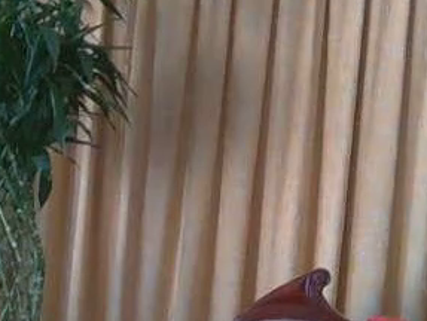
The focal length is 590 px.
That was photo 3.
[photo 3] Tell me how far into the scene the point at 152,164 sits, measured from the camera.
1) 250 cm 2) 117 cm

1)

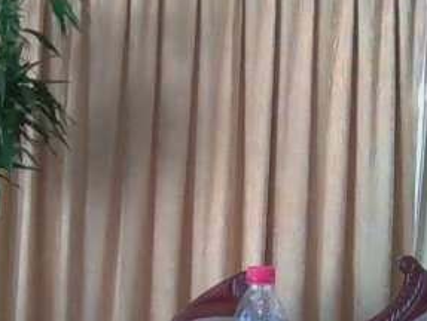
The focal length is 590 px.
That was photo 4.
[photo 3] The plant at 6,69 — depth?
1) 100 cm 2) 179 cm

2)

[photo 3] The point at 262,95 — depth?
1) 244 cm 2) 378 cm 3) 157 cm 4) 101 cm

1)

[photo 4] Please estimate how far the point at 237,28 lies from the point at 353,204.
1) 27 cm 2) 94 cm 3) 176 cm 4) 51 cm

2)

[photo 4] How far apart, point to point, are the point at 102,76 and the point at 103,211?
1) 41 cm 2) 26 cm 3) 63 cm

3)

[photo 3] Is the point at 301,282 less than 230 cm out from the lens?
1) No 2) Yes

2)

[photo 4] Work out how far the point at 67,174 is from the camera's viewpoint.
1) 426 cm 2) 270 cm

2)

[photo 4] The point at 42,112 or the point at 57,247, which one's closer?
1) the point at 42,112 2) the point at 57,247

1)

